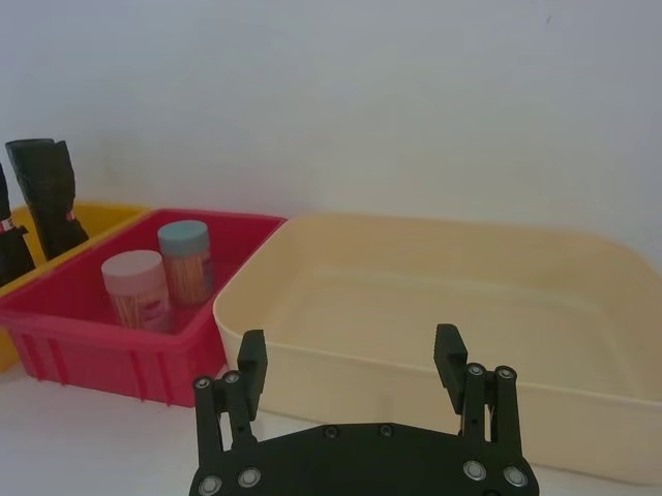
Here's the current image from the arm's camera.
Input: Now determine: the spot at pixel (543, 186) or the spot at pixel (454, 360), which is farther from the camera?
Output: I'd go with the spot at pixel (543, 186).
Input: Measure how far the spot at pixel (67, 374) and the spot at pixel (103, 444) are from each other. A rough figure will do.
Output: 7 cm
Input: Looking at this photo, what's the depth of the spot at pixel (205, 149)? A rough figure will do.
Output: Estimated at 51 cm.
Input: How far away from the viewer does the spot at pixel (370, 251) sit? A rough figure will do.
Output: 48 cm.
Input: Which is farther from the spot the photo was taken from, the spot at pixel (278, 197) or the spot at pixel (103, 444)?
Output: The spot at pixel (278, 197) is further away.
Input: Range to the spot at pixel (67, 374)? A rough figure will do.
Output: I'd say 32 cm.
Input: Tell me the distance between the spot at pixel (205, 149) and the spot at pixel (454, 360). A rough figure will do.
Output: I get 45 cm.
